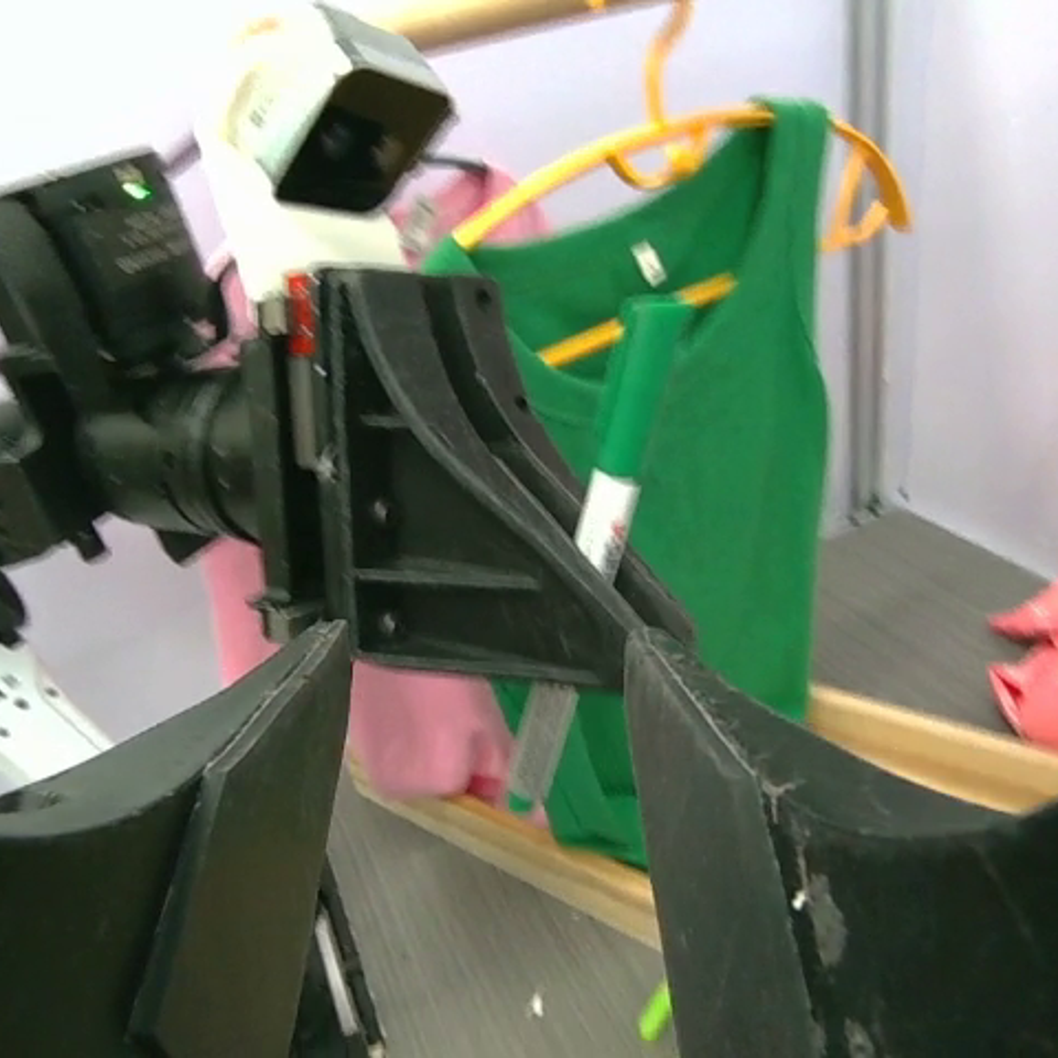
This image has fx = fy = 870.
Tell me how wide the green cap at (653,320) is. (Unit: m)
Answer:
0.013 m
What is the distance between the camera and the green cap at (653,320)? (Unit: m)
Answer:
0.185 m
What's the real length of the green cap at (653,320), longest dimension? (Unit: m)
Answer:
0.040 m
